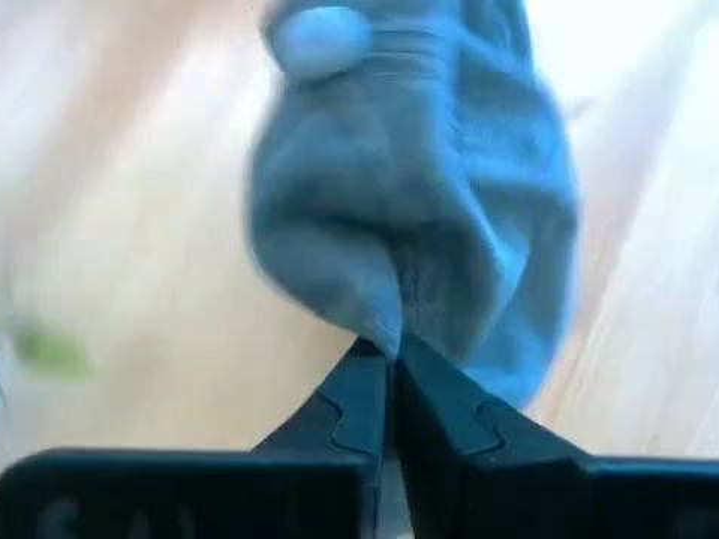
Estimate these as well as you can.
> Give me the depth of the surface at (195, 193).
approx. 277mm
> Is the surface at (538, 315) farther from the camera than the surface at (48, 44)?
no
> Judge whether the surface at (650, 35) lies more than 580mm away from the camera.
no
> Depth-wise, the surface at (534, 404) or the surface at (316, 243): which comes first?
the surface at (316, 243)
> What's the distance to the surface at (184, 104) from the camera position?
approx. 292mm
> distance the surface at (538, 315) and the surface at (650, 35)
approx. 289mm
